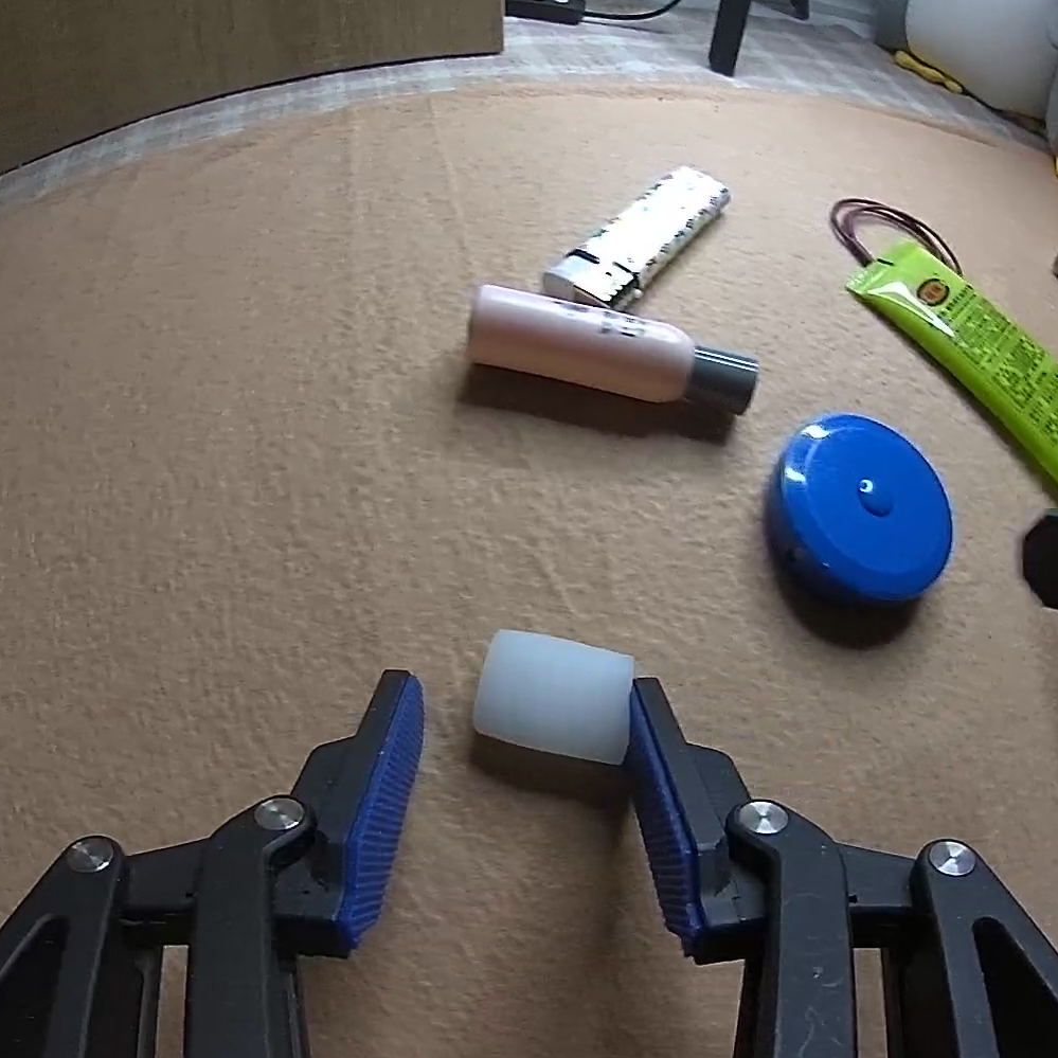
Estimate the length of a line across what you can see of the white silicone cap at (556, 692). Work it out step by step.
Physical size: about 2.2 cm
Opposite edges: (544, 754), (568, 639)
Size in pixels = sqrt((568 - 544)^2 + (754 - 639)^2) = 117 px
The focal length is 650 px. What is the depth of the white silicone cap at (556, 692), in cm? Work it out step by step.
Distance = focal length * physical size / size in pixels = 650 * 2.2 / 117 = 12.2 cm
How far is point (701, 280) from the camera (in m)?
0.19
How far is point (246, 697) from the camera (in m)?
0.13
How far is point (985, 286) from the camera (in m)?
0.20
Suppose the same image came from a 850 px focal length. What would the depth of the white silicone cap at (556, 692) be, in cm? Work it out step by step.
Distance = focal length * physical size / size in pixels = 850 * 2.2 / 117 = 16.0 cm
